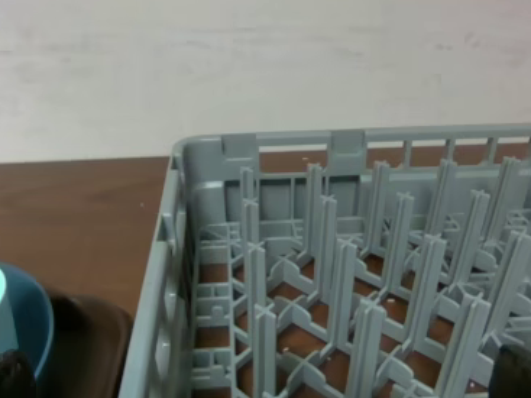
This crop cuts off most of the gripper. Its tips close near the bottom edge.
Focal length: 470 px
Compared with the jaws, is the blue plate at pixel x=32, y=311 on the left or the right? left
How far do the fingertips need to slide left or right to match up with the brown tray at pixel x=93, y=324? Answer in mm. Just the number. Positive means left. 118
Distance from the jaw tips to the brown tray along the approach axis? Answer in mm. Just the number. 208
